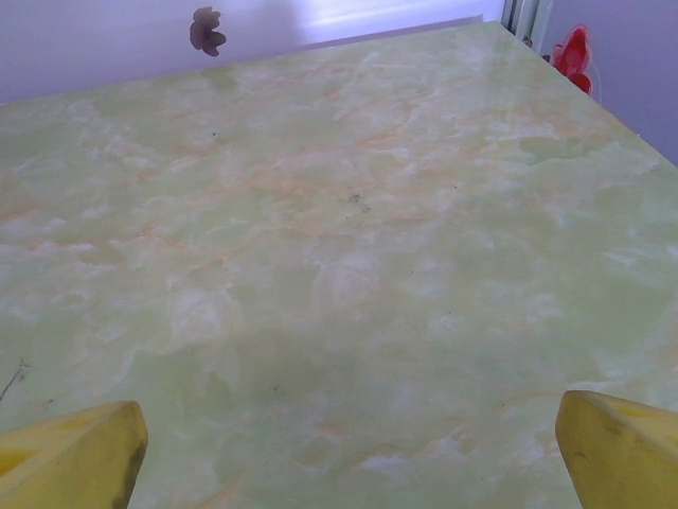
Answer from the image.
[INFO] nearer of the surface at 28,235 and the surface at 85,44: the surface at 28,235
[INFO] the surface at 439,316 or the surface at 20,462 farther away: the surface at 439,316
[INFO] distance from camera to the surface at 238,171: 27.0 centimetres
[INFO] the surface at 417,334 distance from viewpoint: 18.1 centimetres
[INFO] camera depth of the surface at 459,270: 20.2 centimetres
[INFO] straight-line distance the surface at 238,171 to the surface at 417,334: 16.2 centimetres
